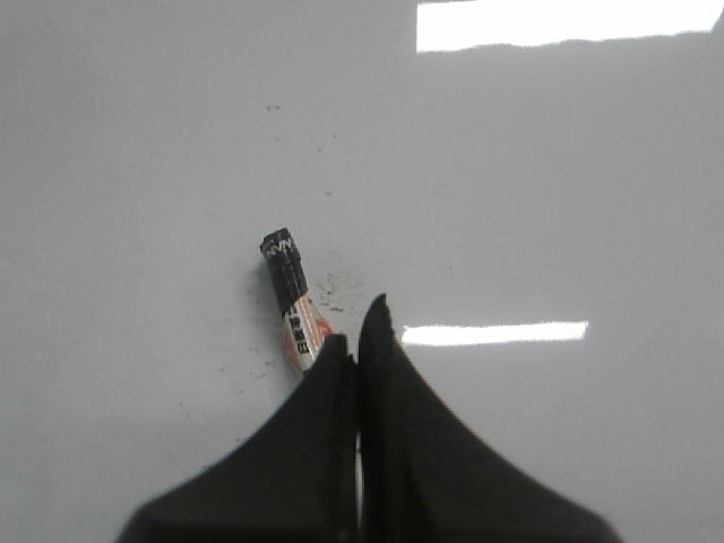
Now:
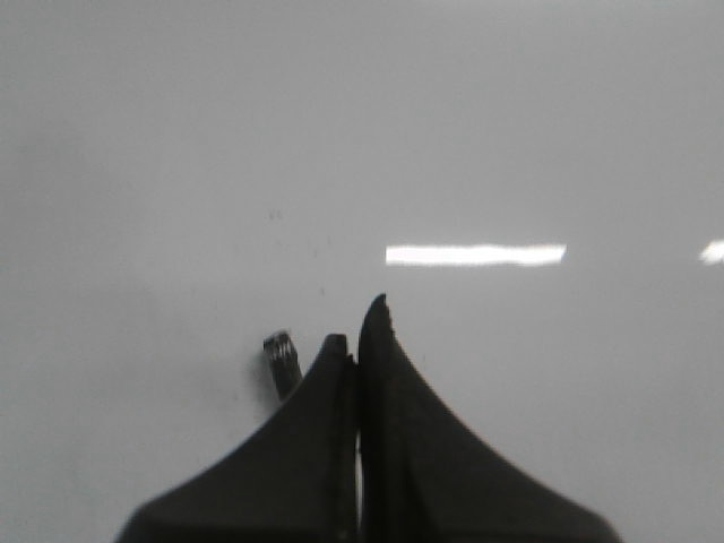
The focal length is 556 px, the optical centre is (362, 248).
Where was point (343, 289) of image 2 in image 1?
[352, 189]
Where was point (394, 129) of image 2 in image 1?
[401, 17]
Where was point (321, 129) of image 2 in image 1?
[321, 21]
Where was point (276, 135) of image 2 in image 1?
[271, 28]
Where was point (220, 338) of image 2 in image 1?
[209, 252]
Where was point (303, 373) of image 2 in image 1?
[309, 289]
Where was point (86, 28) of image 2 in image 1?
out of view
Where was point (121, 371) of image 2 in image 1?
[92, 294]
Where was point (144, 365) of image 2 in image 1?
[119, 287]
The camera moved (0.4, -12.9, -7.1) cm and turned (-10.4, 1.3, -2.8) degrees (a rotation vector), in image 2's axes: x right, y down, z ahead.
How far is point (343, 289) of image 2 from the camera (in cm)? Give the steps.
In image 1: (352, 189)
Lens distortion: small
With the camera's turn undone = (352, 189) rotated by (10.4, -1.3, 2.8) degrees = (344, 83)
Shift in y = 83 − 289 = -206 px
Pixels from centre = 83 − 248 = -165 px
Depth = (focal length × move down − pixels from centre × move ahead) / shift = (556 × (-12.9) − (-165) × (-7.1)) / (-206) = (-7172.4 − 1171.5) / (-206) = -8343.9 / (-206) = 40.5 cm
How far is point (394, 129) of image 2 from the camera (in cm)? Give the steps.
In image 1: (401, 17)
Lens distortion: small
With the camera's turn undone = (401, 17) rotated by (10.4, -1.3, 2.8) degrees = (407, -110)
Shift in y = -110 − 129 = -239 px
Pixels from centre = -110 − 248 = -358 px
Depth = (focal length × move down − pixels from centre × move ahead) / shift = (556 × (-12.9) − (-358) × (-7.1)) / (-239) = (-7172.4 − 2541.8) / (-239) = -9714.2 / (-239) = 40.6 cm
